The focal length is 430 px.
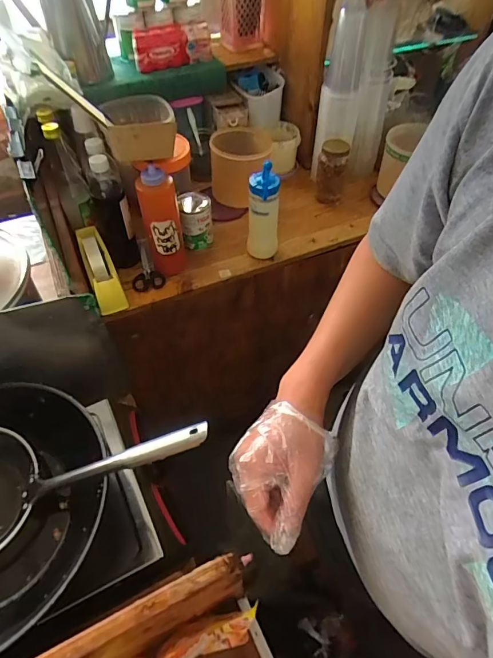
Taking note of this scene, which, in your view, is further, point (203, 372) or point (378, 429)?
point (203, 372)

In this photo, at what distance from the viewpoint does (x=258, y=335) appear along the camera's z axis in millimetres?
1110

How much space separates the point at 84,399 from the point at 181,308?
0.336 meters

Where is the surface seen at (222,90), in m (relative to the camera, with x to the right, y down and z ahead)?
(-0.064, -0.624, 1.123)

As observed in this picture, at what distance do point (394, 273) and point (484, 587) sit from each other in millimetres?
292

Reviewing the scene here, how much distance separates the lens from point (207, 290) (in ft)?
2.937

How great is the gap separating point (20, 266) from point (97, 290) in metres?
0.143

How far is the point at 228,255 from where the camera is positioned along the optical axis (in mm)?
945

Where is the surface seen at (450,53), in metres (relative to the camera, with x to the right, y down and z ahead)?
(0.522, -0.703, 1.095)

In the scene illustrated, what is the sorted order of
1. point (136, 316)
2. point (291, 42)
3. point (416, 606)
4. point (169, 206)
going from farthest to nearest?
point (291, 42) > point (136, 316) > point (169, 206) > point (416, 606)

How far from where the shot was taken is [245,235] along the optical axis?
97.7cm

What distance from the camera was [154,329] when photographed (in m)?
0.943

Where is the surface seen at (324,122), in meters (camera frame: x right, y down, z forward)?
(0.185, -0.491, 1.018)

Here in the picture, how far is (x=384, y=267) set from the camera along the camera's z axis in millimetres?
456

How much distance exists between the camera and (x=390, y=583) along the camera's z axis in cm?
36.2

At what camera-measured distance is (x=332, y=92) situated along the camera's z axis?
0.961 metres

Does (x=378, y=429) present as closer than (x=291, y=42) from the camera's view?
Yes

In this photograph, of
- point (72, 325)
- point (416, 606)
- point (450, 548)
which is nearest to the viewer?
point (450, 548)

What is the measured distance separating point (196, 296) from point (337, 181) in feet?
1.500

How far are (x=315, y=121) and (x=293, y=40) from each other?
0.594 feet

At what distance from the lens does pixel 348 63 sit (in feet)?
2.975

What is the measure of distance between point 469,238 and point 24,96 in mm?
852

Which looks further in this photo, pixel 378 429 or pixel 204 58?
pixel 204 58
